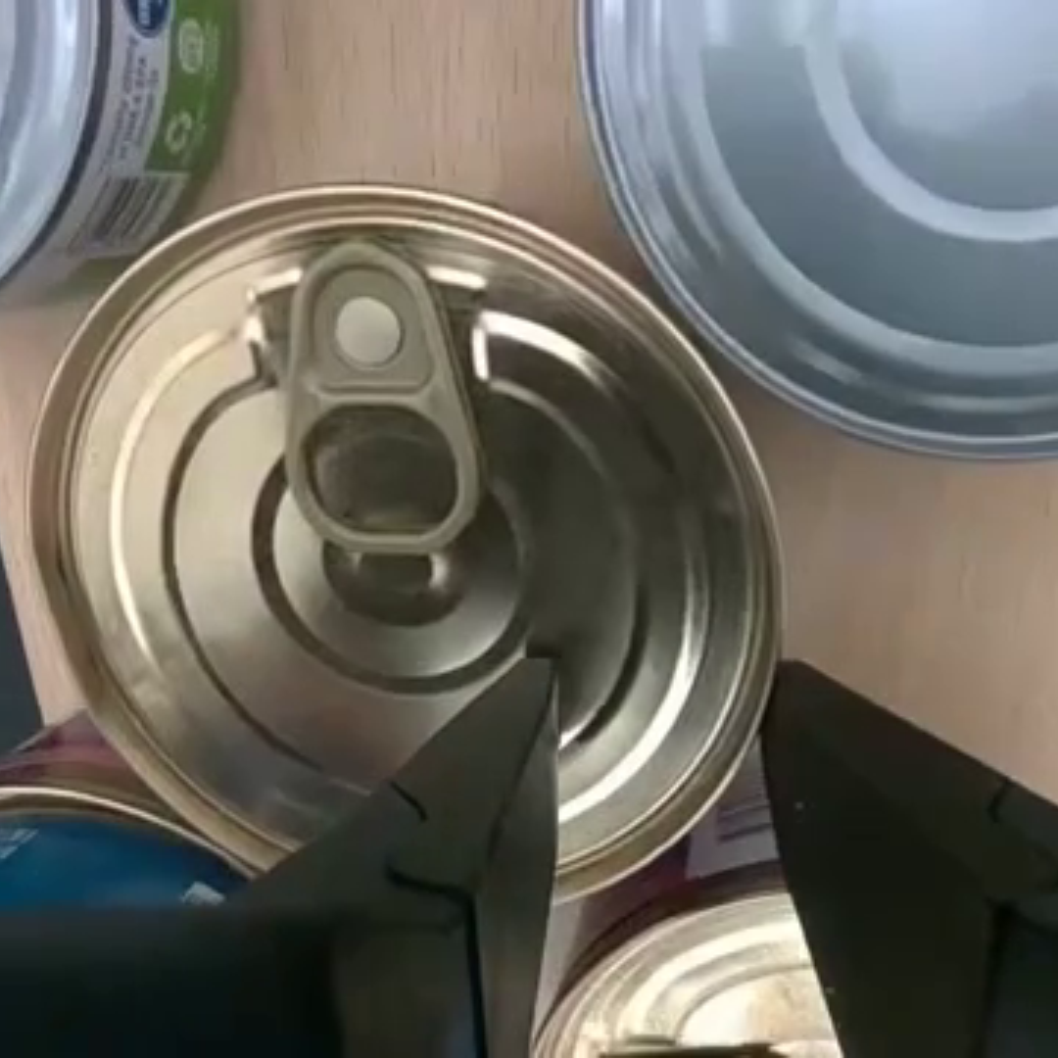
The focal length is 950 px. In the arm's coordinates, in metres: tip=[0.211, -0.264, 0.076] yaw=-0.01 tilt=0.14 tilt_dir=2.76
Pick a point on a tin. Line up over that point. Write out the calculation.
Tin: at (398, 471)
Where the gripper would land: (658, 684)
Gap right in the picture ~ -0.031 m
Gap up in the picture ~ 0.024 m
Picture right, in the arm's axes = (cos(yaw), sin(yaw)) = (cos(-0.01), sin(-0.01)) = (1.000, -0.010)
Picture up, in the arm's axes = (-sin(yaw), cos(yaw)) = (0.010, 1.000)
Move = gap right * picture right + gap up * picture up = -0.031 * (1.000, -0.010) + 0.024 * (0.010, 1.000) = (-0.031, 0.024) m
New position = tip + move = (0.211, -0.264) + (-0.031, 0.024) = (0.180, -0.240) m
Distance to move = sqrt((-0.031)**2 + 0.024**2) = 0.039 m
Lined up already (within 0.02 m)? 0.039 >= 0.02, so no
